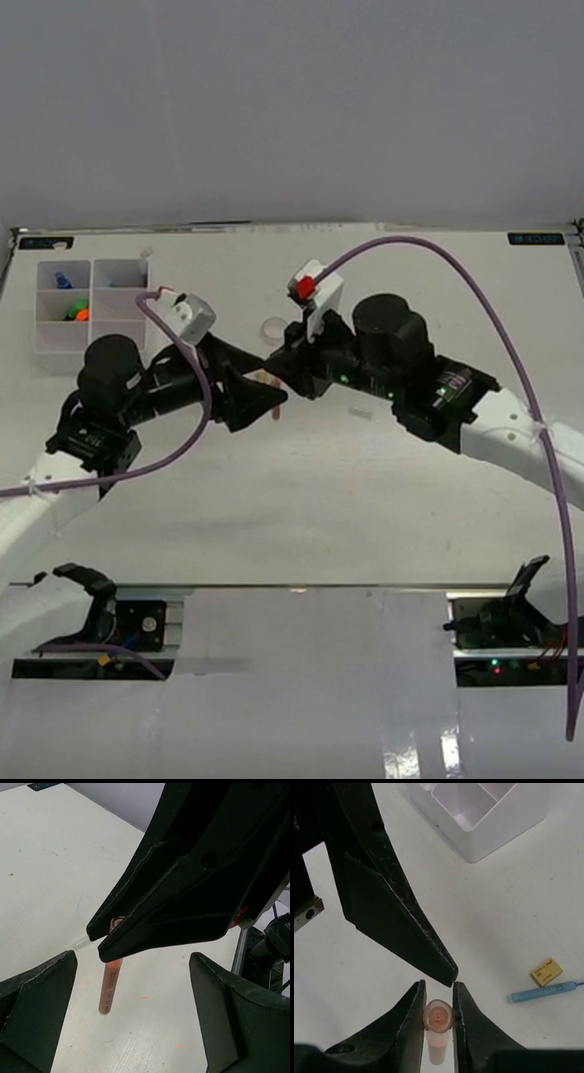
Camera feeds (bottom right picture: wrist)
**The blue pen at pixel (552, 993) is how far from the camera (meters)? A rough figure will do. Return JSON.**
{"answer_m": 0.38}

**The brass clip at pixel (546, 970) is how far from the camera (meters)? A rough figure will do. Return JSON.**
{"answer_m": 0.39}

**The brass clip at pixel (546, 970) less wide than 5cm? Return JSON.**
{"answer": true}

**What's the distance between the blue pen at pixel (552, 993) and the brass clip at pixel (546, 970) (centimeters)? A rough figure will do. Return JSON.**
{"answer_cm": 3}

